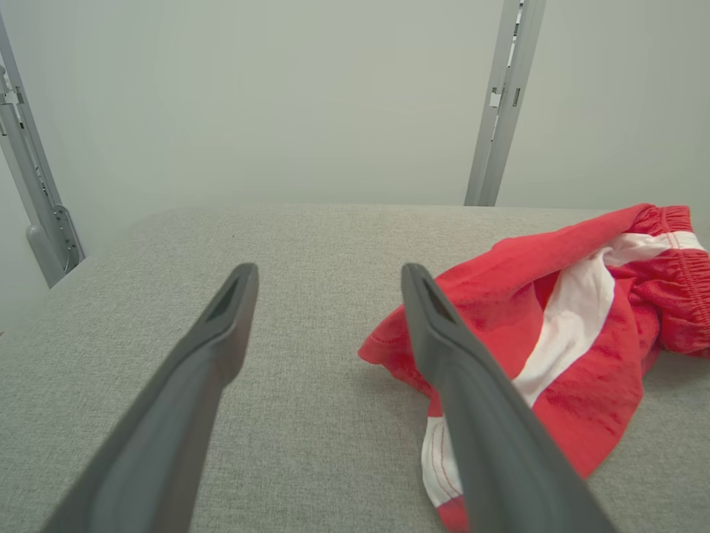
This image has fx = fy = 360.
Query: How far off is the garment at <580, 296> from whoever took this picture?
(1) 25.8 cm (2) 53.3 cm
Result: (1)
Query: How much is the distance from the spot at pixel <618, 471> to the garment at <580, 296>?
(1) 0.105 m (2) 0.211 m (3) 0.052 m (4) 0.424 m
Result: (1)
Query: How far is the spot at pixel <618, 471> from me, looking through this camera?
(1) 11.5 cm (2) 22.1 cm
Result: (2)
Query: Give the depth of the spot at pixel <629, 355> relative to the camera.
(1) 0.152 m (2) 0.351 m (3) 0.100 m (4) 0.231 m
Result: (4)
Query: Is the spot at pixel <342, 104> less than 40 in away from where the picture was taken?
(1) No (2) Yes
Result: (2)
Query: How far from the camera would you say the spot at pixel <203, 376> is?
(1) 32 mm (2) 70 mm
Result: (2)
